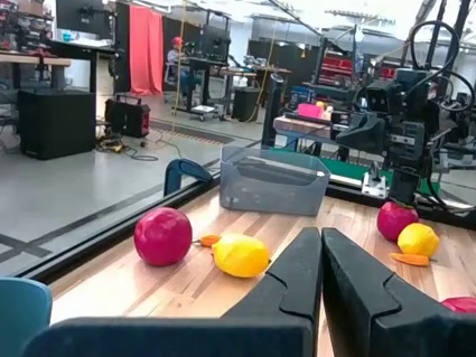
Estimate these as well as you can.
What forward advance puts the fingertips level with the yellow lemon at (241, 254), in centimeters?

Around 26.8 centimeters forward.

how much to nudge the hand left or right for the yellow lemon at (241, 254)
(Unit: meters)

0.067 meters left or so.

